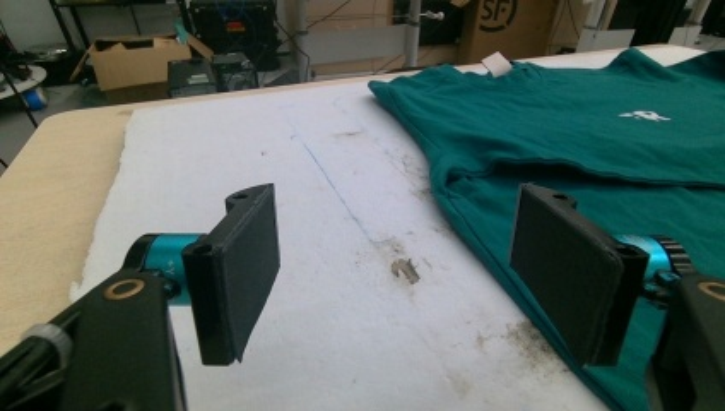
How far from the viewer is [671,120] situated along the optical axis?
0.327 meters

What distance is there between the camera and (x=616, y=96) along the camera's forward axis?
378 millimetres

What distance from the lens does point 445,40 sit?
8.331ft

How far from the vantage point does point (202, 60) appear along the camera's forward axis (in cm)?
156.5

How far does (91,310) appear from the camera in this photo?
6.0cm

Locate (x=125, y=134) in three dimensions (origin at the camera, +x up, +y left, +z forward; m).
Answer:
(0.059, 0.196, 0.304)

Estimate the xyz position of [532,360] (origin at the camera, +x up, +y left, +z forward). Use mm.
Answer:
(-59, -65, 141)

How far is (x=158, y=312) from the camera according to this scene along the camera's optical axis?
0.060m

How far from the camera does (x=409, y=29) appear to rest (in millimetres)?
1873

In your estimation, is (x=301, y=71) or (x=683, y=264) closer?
(x=683, y=264)

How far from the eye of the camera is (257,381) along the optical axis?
0.134m

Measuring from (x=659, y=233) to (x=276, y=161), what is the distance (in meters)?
0.238

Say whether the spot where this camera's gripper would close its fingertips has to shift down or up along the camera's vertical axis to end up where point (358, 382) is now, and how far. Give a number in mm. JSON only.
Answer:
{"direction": "down", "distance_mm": 62}

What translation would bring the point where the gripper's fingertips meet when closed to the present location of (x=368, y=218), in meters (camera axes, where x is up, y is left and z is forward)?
(-0.005, 0.007, 0.102)

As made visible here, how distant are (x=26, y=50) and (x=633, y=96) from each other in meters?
3.222

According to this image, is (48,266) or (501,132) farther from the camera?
(501,132)

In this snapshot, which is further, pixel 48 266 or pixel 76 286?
pixel 48 266

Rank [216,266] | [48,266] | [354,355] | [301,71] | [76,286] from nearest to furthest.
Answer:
[216,266] → [354,355] → [76,286] → [48,266] → [301,71]

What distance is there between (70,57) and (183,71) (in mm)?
1452

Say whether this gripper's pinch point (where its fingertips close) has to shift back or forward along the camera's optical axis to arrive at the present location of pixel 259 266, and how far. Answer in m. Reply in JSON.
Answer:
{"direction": "back", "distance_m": 0.020}

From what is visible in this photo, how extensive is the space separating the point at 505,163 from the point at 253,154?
0.177 metres

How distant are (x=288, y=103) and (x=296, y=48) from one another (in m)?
1.597

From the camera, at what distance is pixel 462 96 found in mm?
367

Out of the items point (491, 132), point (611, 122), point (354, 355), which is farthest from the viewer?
point (611, 122)

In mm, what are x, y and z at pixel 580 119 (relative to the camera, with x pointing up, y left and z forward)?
(76, -191, 323)

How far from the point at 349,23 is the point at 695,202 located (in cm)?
203.7

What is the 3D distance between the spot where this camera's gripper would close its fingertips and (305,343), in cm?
7.1
